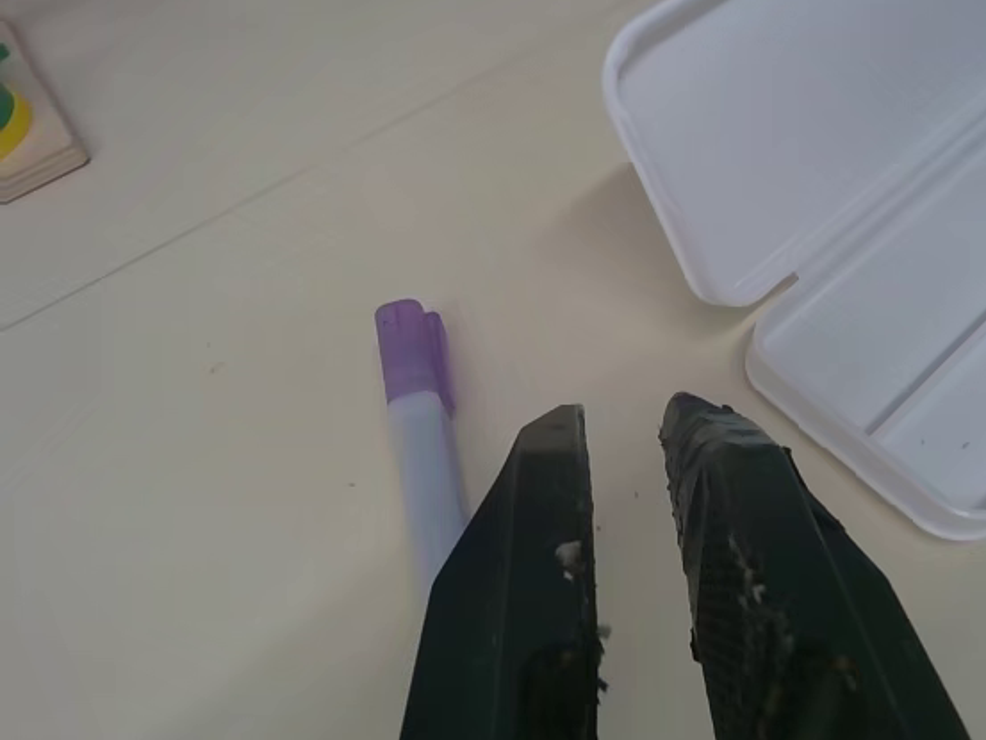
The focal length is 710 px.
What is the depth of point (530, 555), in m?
0.066
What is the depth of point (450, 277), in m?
0.263
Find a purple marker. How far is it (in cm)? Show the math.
Pixel: (410, 334)
Opposite edges: (396, 451), (453, 444)
Span in pixels = √((453 − 396)² + (451 − 444)²) = 57 px
True span ≈ 1.6 cm
Depth = focal length × true span ÷ span in pixels = 710 × 1.6 ÷ 57 = 19.9 cm
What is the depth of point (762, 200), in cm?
21.7
